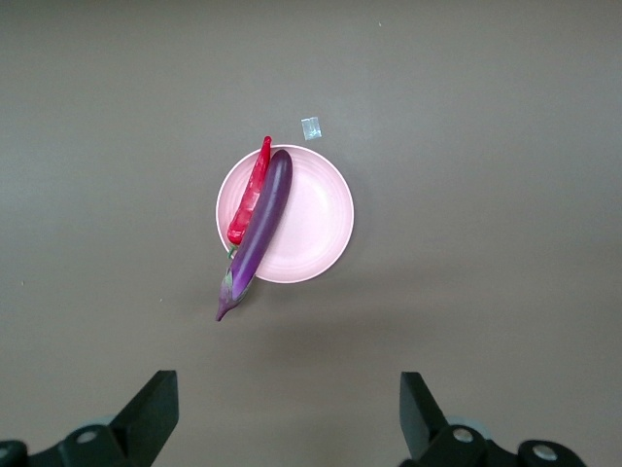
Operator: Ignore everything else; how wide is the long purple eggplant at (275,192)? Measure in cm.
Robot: approx. 4 centimetres
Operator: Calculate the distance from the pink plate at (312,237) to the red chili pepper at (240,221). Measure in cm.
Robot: approx. 11 centimetres
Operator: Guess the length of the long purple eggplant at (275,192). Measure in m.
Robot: approx. 0.24 metres
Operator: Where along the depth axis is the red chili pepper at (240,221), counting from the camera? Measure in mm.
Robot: approx. 534 millimetres
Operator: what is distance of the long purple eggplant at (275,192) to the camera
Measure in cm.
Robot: approx. 51 centimetres
